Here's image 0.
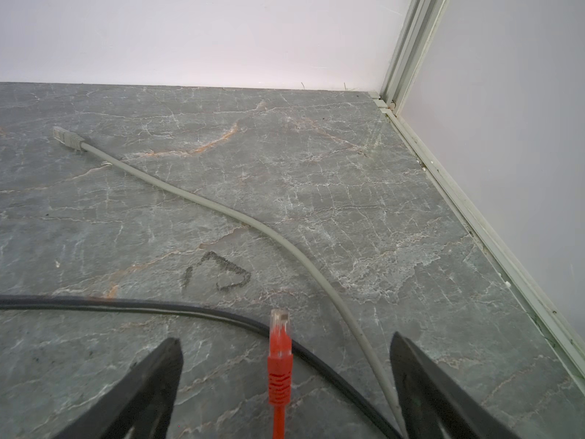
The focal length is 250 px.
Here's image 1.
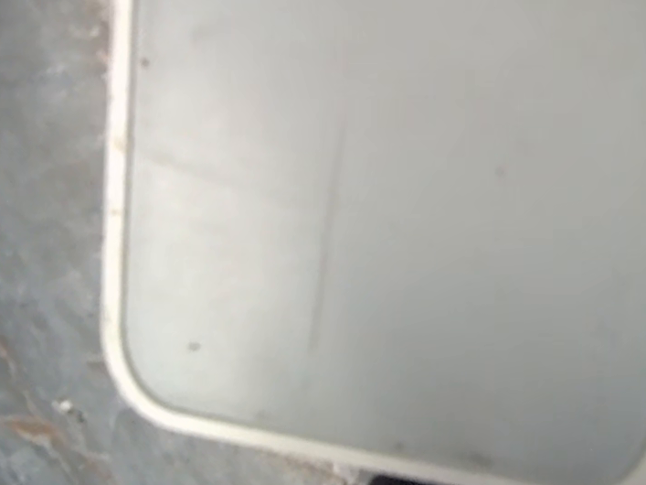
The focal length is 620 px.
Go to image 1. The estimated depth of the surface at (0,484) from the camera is 12.4 cm.
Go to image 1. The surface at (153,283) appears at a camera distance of 8.3 cm.
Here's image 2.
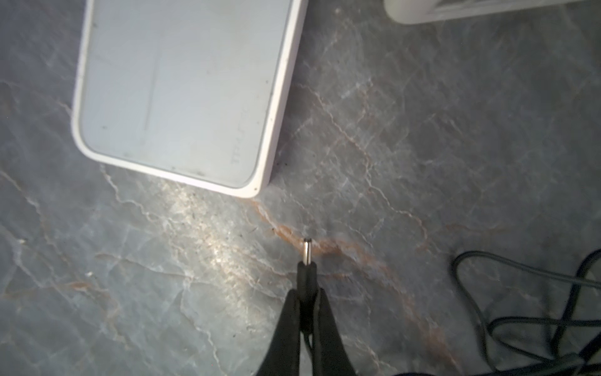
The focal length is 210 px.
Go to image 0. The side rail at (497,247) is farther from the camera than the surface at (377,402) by 9.0 cm.
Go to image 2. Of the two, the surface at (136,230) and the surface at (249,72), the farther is the surface at (136,230).
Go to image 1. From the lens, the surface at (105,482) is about 11.9 cm away.
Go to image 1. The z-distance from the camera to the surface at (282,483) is 11.1 cm.
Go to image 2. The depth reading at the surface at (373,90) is 9.6 cm.
